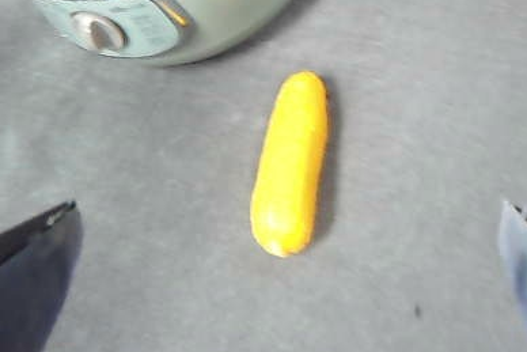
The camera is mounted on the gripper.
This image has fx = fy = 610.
the stubby yellow corn cob seen at (x=295, y=144) sideways correction:
left: 0.5 centimeters
the stubby yellow corn cob seen at (x=295, y=144) offset from the jaw tips along pointing direction:
25.9 centimeters
